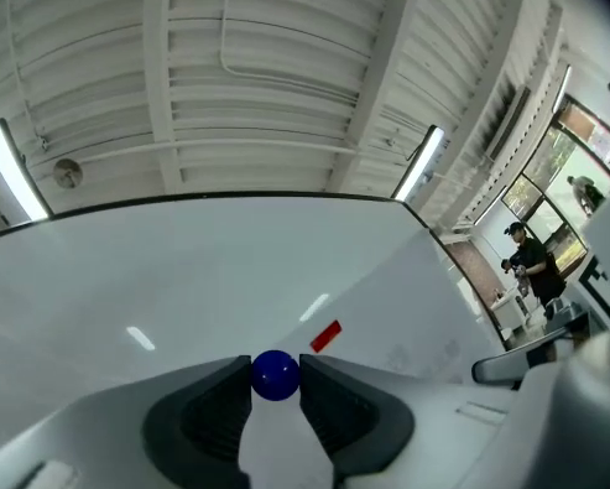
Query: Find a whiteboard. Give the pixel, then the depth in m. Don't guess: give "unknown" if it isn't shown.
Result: [188, 270], 0.20 m
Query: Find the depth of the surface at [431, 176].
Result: 1.92 m.
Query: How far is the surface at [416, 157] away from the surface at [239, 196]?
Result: 1.89 m.
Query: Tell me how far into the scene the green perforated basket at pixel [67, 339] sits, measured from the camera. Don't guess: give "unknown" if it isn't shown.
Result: unknown
